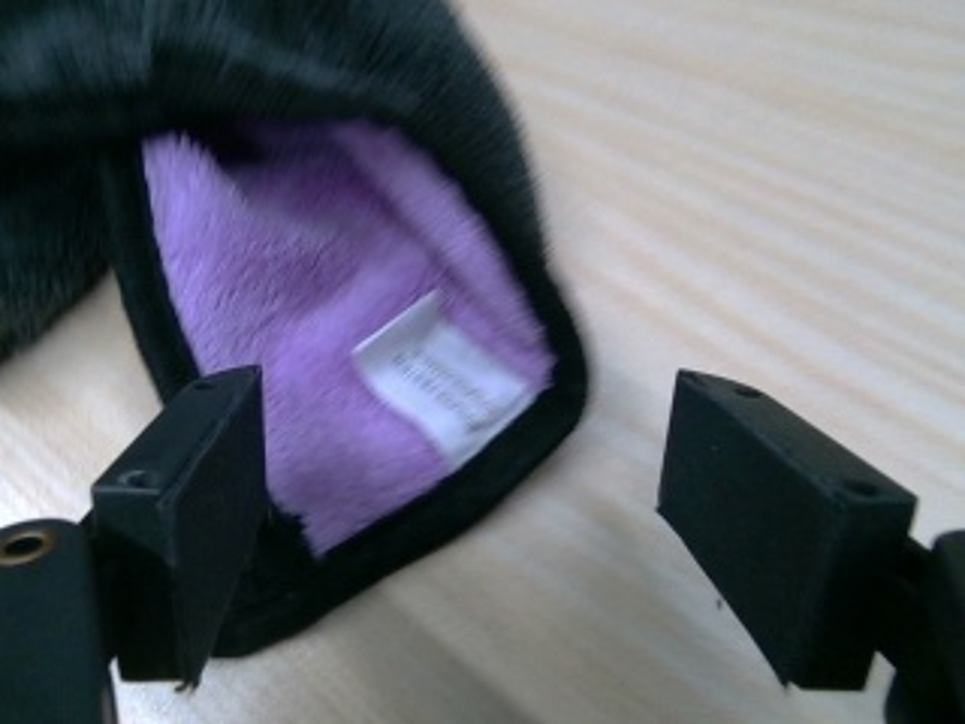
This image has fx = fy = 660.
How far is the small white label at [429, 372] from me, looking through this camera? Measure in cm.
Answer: The small white label at [429, 372] sits about 12.9 cm away.
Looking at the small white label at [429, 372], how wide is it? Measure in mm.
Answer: 21 mm
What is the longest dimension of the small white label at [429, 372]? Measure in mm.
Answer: Somewhere around 30 mm.
